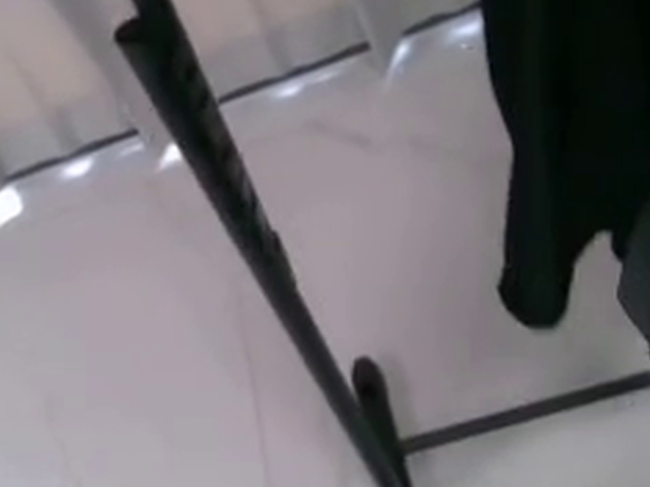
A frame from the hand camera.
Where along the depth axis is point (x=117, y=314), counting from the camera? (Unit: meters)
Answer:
The camera is 1.379 m from point (x=117, y=314).
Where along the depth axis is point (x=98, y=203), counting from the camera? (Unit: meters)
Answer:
Looks like 1.531 m.
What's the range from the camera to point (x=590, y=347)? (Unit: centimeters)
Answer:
About 116.0 cm.
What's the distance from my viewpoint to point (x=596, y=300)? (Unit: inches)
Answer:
It's about 47.1 in away.
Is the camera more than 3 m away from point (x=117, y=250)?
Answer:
Nope
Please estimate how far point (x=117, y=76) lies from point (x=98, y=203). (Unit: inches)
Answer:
Straight line: 8.8 in.
